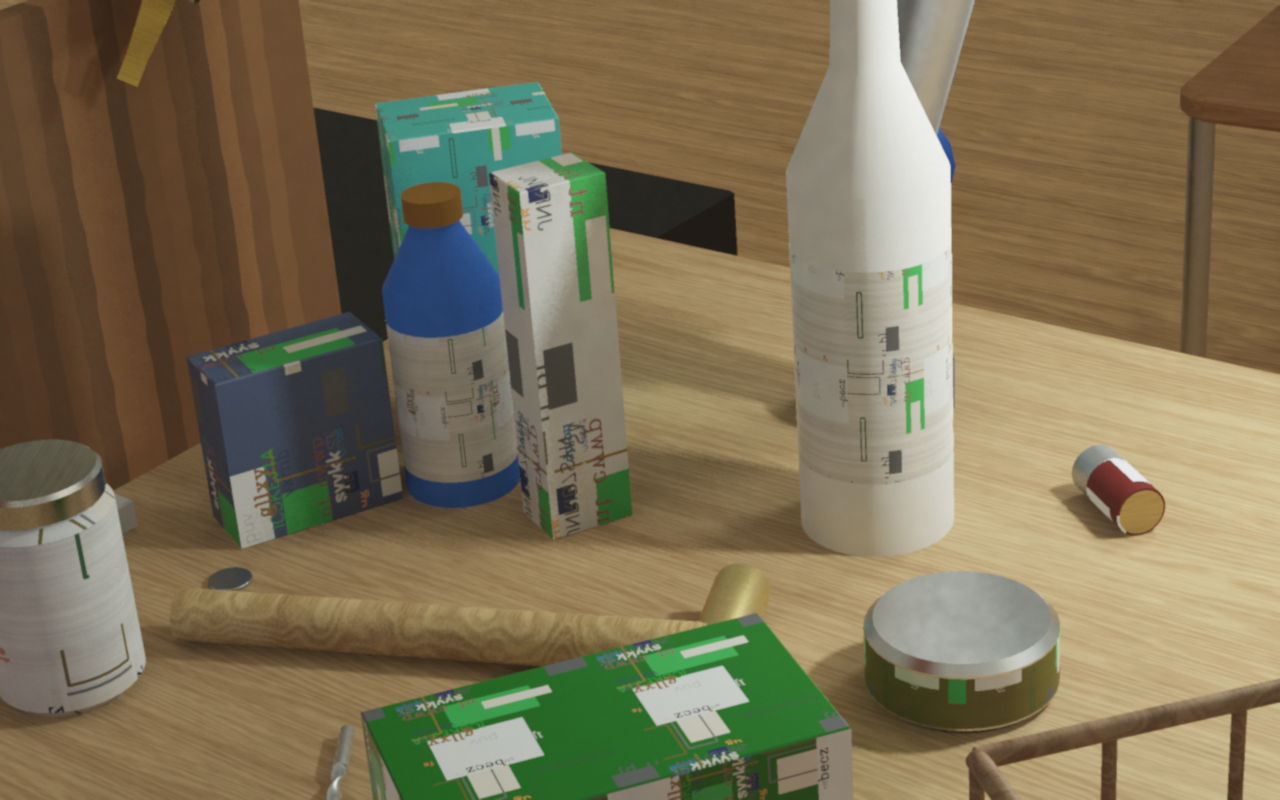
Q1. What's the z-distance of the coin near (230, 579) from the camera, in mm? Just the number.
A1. 1160

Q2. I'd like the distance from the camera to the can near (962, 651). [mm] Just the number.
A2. 995

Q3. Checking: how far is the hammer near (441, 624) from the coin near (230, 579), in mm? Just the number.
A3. 145

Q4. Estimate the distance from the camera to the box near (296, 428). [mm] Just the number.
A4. 1180

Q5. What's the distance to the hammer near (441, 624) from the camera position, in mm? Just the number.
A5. 1068

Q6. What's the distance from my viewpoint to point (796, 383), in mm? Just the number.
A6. 1136

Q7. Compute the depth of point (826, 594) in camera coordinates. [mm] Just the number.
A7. 1112

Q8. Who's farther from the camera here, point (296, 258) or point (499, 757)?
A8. point (296, 258)

